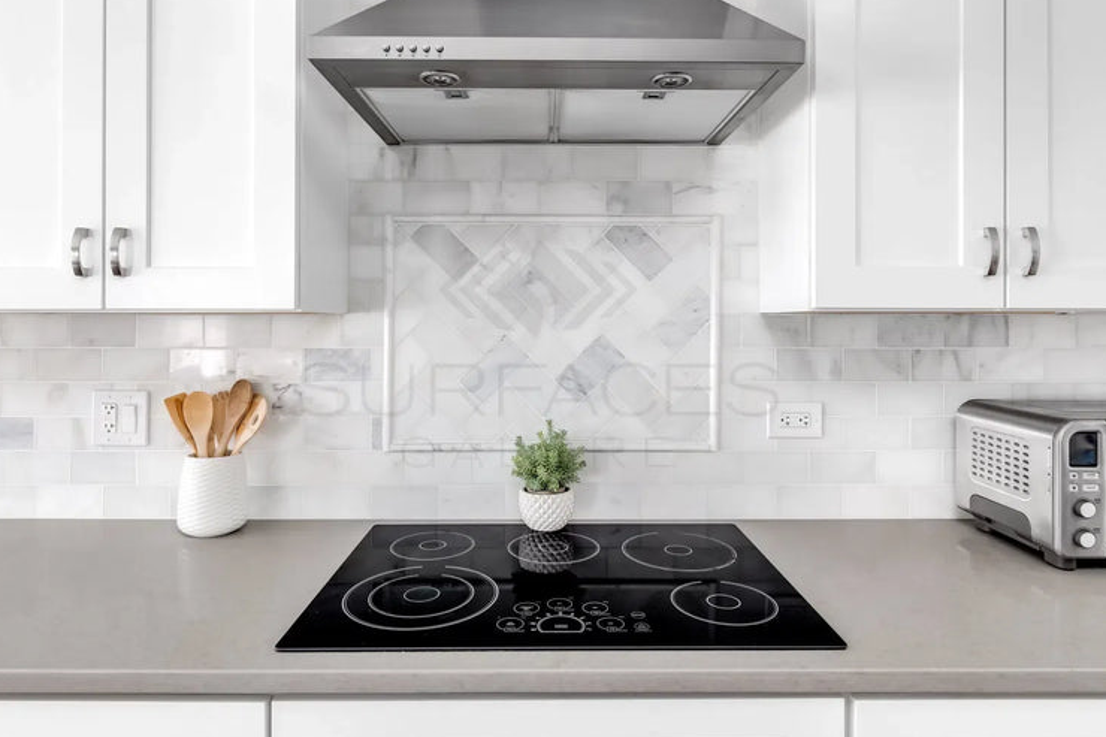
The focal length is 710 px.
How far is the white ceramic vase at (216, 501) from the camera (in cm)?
156.2
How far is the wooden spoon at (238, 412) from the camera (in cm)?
163.3
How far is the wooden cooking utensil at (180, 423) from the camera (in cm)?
158.5
